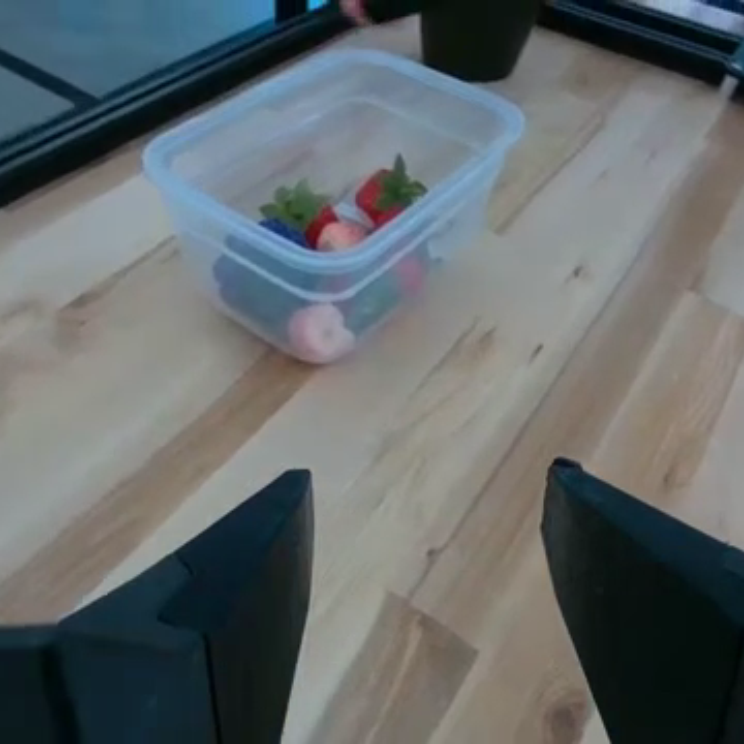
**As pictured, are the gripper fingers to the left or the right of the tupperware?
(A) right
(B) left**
A

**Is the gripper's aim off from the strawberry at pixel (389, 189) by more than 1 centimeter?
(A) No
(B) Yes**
B

